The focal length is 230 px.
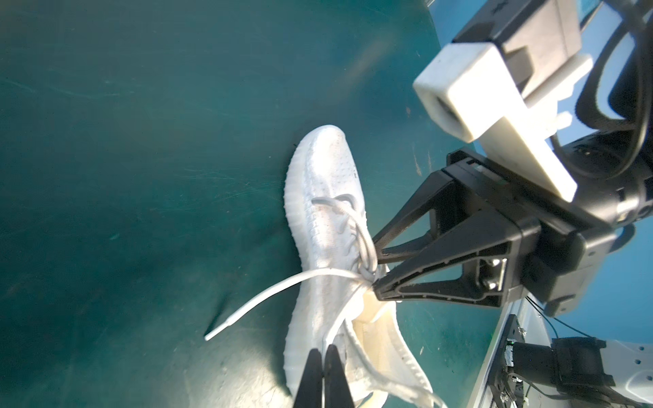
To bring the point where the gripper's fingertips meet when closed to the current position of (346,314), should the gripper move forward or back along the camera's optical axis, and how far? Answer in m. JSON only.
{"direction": "forward", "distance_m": 0.058}

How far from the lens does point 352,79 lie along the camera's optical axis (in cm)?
31.9

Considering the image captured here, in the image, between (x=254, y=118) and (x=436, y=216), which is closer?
(x=436, y=216)

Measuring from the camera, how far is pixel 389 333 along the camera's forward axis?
16.5cm

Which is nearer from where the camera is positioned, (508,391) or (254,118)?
(254,118)

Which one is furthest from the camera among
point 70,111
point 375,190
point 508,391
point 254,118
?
point 508,391

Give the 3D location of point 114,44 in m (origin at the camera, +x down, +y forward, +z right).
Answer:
(-0.115, 0.158, -0.143)

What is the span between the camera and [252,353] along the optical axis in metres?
0.17

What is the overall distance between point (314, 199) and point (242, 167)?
0.07m

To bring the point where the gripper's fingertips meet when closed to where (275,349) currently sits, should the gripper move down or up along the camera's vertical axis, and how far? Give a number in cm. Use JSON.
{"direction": "down", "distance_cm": 4.6}

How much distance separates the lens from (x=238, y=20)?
22.3 cm

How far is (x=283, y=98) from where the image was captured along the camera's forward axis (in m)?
0.24

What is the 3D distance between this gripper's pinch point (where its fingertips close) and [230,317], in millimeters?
98

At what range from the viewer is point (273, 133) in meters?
0.22

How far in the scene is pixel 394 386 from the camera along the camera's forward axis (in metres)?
0.13

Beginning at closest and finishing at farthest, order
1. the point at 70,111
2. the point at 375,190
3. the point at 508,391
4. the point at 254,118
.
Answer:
the point at 70,111
the point at 254,118
the point at 375,190
the point at 508,391

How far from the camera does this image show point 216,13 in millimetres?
210

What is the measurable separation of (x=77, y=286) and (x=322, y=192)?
16.5 centimetres

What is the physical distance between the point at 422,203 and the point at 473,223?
36 millimetres

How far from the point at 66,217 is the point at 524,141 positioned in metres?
0.24

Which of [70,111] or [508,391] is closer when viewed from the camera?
[70,111]

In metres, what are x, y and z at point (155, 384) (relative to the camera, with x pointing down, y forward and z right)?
(0.092, 0.138, -0.101)

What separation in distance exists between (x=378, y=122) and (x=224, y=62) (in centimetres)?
21.7

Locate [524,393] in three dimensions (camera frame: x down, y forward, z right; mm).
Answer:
(291, 413, 369)

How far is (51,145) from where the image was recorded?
0.429 feet

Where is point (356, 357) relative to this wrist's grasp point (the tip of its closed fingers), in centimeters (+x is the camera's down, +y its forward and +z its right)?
(2.9, 5.0, 2.2)

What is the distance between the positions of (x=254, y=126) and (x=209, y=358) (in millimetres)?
178
